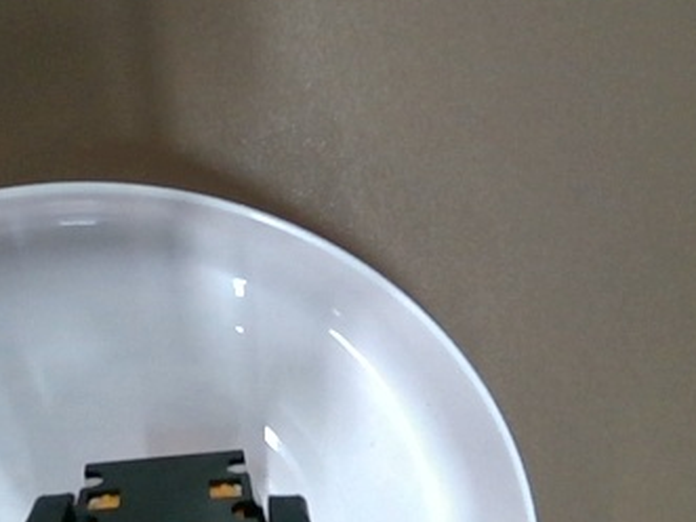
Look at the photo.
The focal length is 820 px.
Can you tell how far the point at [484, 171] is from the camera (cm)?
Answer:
17.4 centimeters
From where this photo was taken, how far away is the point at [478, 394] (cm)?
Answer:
16.6 centimeters
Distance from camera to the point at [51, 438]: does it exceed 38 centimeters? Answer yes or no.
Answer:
No
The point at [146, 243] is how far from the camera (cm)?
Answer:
15.0 centimeters
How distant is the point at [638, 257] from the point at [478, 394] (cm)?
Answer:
5.0 centimeters
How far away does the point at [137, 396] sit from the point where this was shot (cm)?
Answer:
16.0 centimeters
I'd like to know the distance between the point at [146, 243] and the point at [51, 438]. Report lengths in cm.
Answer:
4.6 centimeters
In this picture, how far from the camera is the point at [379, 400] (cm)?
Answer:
17.0 centimeters
